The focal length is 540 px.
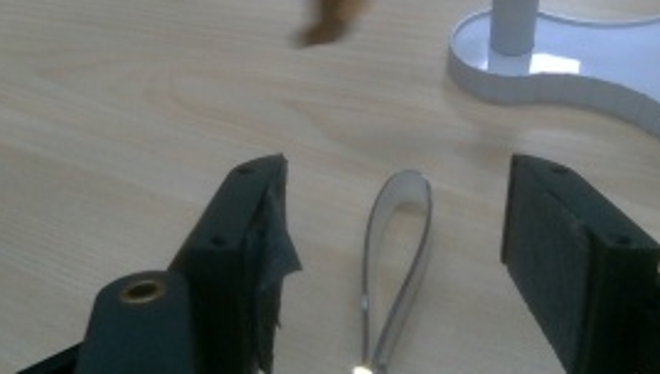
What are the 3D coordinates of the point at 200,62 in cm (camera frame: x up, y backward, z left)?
(6.9, -29.4, 7.1)

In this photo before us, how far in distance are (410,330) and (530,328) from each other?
0.123ft

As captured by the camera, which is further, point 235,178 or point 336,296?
point 336,296

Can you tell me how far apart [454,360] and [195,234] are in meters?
0.114

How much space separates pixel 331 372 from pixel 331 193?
0.074 m

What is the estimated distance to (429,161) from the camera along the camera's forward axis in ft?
0.724

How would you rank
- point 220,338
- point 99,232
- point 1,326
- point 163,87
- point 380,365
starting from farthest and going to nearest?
1. point 163,87
2. point 99,232
3. point 1,326
4. point 380,365
5. point 220,338

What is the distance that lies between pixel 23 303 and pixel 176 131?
9.7cm

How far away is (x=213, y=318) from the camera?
75 mm

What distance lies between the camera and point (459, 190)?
20.8cm

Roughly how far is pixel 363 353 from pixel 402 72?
0.145 m

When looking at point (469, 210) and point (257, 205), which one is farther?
point (469, 210)

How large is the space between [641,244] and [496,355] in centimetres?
10.4

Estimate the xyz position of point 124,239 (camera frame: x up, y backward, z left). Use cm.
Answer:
(-2.1, -21.6, 8.1)

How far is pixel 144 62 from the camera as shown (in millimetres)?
302

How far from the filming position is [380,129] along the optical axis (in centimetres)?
23.8

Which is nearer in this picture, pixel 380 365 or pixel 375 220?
pixel 380 365

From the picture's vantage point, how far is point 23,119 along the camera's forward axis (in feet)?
0.924

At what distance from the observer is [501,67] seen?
23.3cm

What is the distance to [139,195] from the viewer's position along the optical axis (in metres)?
0.232

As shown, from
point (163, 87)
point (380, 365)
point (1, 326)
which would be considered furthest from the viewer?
point (163, 87)

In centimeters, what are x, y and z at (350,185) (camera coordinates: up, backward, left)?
(0.1, -21.8, -0.9)

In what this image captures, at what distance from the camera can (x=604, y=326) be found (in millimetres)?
72
